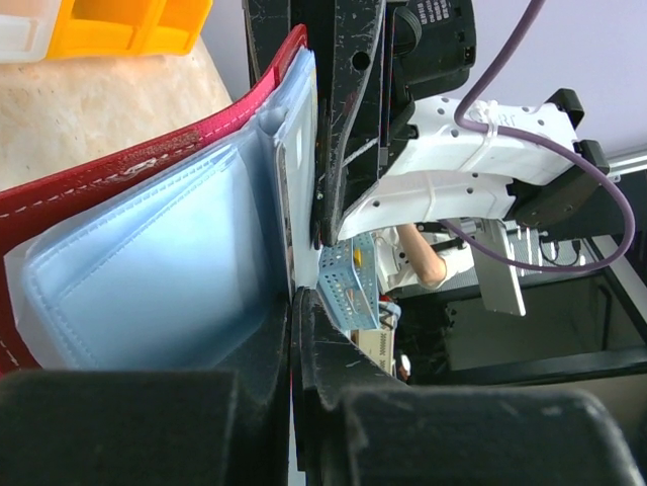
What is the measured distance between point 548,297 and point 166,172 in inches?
197.16

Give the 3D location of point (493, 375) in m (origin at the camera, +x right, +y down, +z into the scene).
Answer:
(1.648, 1.281, 4.319)

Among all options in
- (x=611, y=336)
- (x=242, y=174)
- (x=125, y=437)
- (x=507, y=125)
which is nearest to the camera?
(x=125, y=437)

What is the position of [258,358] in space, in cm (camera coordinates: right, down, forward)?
(-1.3, 2.3, 8.7)

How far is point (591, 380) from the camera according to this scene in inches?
160.05

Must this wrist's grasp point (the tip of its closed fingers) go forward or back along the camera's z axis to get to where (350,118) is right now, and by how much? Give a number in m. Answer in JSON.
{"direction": "forward", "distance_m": 0.032}

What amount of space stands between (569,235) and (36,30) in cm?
96.4

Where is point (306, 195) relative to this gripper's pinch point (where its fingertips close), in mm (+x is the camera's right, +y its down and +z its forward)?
(2, -36, 7)

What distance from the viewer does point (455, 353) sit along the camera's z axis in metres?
4.596

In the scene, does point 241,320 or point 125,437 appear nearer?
point 125,437

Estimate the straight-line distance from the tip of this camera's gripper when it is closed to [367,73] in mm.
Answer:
103

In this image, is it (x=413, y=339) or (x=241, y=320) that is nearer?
(x=241, y=320)

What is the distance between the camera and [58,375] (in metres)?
0.033

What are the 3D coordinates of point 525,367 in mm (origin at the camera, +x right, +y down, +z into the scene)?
(1935, 1192, 4292)

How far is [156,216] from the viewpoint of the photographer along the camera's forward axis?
86 mm

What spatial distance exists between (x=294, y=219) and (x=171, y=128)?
409 millimetres

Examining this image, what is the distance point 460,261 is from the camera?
1.509 m

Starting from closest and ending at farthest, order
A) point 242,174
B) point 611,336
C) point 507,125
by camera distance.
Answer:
point 242,174, point 507,125, point 611,336

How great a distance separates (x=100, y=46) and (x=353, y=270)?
628mm

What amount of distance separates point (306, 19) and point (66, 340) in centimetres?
16.5

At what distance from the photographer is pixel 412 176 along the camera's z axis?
1.543 feet

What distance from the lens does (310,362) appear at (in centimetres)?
8.6

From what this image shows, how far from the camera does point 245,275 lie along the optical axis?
0.116 metres

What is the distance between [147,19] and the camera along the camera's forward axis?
0.378 meters

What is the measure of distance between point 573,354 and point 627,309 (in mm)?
638

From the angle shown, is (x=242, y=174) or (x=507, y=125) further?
(x=507, y=125)

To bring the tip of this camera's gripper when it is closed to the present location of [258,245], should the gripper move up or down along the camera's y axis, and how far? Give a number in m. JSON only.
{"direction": "up", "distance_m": 0.019}
